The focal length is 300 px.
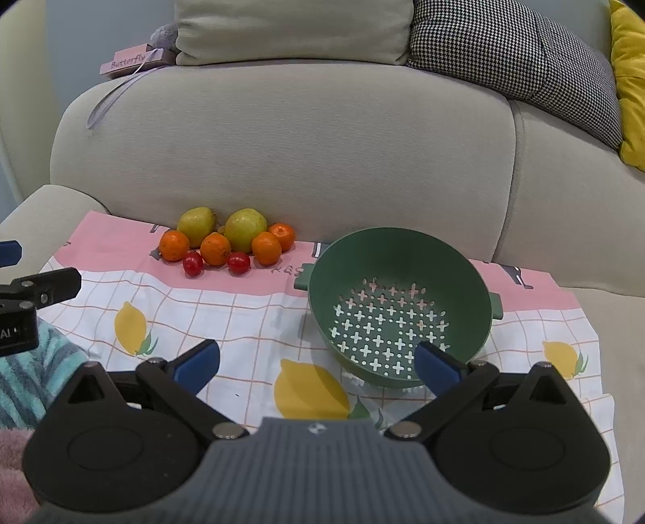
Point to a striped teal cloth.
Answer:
(24,379)

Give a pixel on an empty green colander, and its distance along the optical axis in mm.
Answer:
(399, 306), 375 mm

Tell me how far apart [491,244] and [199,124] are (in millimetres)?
503

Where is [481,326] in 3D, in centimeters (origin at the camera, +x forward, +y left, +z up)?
(27.5, -15.8, -5.5)

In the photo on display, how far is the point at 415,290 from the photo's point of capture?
1.229 ft

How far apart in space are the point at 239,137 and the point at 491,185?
1.272 feet

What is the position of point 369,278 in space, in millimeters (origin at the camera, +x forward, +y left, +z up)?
(382, -55, -7)

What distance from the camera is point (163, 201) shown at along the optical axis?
46.7cm

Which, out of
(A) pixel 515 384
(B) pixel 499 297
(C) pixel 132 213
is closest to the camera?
(A) pixel 515 384

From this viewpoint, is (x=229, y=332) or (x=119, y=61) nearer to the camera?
(x=229, y=332)

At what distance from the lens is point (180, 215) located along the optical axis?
1.555 feet

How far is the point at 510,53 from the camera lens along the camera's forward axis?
1.026 ft

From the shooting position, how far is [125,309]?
0.341m

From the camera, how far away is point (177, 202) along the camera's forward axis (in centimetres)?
46.5

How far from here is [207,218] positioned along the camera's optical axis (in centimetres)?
44.5

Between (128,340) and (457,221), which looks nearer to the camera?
(128,340)

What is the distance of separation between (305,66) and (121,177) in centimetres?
38.4

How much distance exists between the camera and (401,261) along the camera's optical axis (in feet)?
1.197

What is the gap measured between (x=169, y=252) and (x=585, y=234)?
70.0 centimetres
